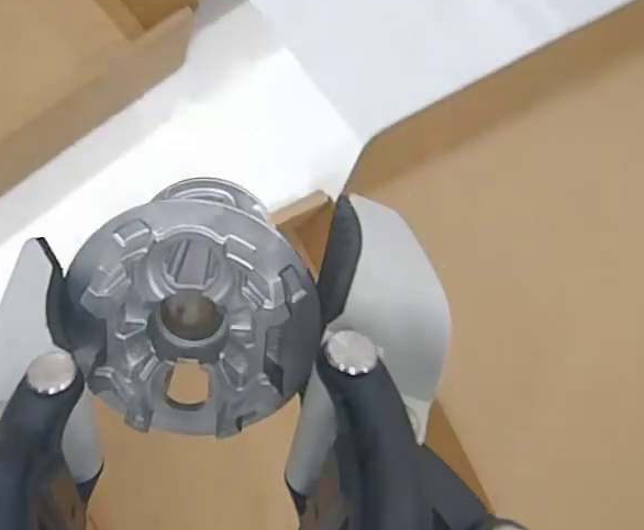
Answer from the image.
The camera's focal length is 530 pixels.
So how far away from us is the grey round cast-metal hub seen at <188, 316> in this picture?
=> About 11.3 centimetres.
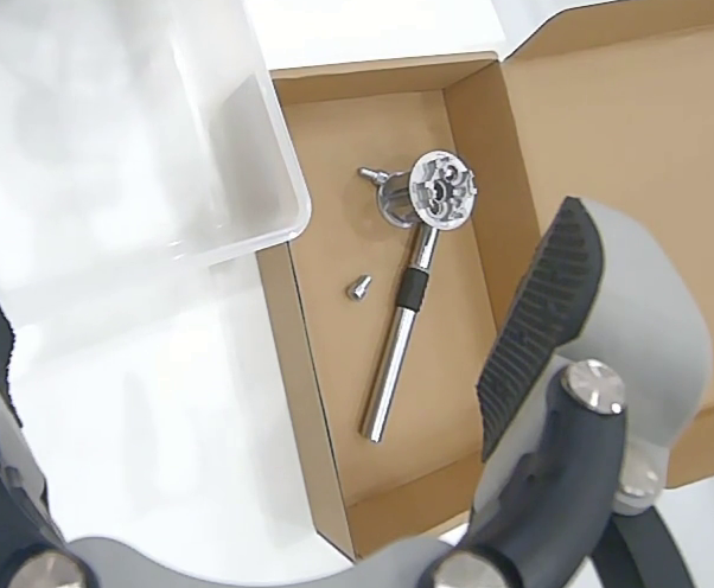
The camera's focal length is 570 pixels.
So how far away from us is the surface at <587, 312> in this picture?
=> About 8.8 centimetres.
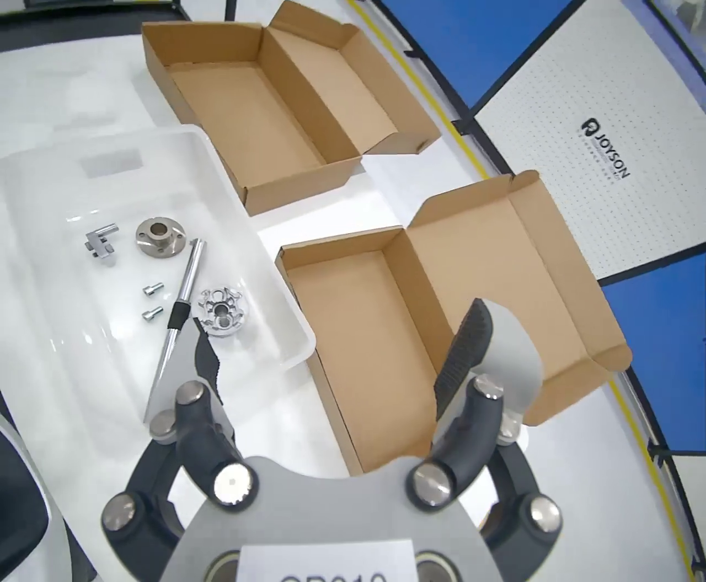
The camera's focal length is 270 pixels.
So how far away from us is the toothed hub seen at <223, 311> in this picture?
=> About 33.4 centimetres.
